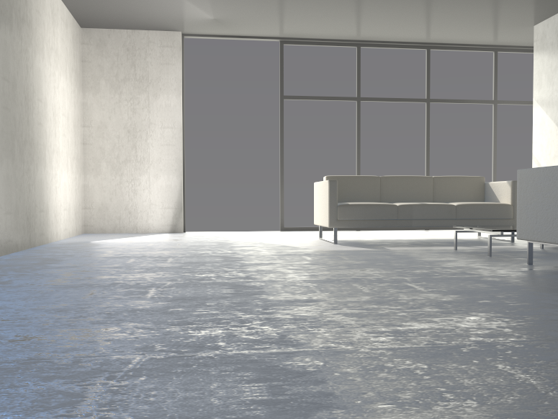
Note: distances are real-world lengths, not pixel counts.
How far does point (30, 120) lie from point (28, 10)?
93 centimetres

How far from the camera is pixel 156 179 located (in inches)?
315

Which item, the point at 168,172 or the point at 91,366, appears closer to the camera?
the point at 91,366

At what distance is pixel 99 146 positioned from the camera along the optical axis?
7928mm

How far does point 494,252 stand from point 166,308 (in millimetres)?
3271

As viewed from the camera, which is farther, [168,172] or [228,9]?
[168,172]

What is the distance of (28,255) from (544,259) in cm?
367

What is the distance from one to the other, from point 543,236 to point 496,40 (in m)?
5.47

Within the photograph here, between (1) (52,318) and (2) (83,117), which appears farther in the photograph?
(2) (83,117)

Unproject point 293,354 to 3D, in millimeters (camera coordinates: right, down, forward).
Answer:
(38, 378, 1658)

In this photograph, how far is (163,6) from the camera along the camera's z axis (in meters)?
7.02

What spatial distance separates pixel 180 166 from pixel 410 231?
302 cm

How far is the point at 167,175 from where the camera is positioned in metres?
8.03

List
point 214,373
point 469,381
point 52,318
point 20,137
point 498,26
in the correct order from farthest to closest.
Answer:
1. point 498,26
2. point 20,137
3. point 52,318
4. point 214,373
5. point 469,381

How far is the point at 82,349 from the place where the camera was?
1.74 metres

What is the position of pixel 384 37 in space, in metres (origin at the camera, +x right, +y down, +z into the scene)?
(1.36, -2.21, 8.23)

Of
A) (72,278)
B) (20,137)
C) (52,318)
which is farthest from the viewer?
(20,137)

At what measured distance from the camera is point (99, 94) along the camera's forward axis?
7.92 metres

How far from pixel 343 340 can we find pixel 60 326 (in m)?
0.91

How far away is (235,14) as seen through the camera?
23.8 ft

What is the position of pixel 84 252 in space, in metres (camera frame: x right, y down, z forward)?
(-1.51, 0.34, 5.00)

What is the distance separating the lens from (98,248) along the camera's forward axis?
5.45 m

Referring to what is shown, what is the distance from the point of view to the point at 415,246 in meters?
5.56
